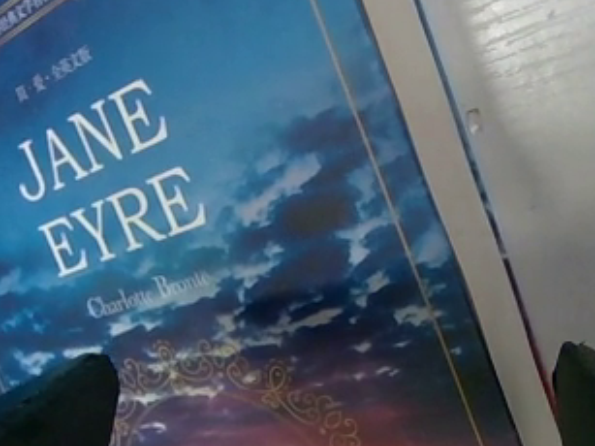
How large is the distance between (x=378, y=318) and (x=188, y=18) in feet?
0.218

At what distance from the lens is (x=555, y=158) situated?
14.5 cm

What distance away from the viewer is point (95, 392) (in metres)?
0.139

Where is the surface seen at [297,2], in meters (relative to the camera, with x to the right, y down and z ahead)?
(0.000, -0.038, 0.135)

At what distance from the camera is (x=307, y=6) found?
134 mm

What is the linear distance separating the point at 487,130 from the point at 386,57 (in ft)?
0.084

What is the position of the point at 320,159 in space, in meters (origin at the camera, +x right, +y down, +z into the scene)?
(0.004, -0.011, 0.140)

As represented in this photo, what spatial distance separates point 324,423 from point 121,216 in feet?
0.205

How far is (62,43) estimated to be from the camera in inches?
6.52

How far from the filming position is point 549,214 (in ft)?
0.487

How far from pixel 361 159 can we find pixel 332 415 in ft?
0.177

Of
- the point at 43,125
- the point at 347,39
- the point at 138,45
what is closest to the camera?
the point at 347,39

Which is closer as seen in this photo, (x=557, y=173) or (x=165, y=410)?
(x=557, y=173)

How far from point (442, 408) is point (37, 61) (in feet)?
0.368

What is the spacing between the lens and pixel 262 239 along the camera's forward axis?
151 mm

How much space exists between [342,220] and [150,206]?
46 millimetres

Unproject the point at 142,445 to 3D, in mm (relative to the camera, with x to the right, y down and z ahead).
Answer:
(-38, 54, 187)

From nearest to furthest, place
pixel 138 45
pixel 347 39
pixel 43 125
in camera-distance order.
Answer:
1. pixel 347 39
2. pixel 138 45
3. pixel 43 125

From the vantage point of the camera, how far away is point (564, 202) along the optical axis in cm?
14.6

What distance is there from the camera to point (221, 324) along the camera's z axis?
0.535 ft

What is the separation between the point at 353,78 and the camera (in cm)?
13.3

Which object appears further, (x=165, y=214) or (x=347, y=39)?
(x=165, y=214)

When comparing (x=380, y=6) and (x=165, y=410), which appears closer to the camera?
(x=380, y=6)
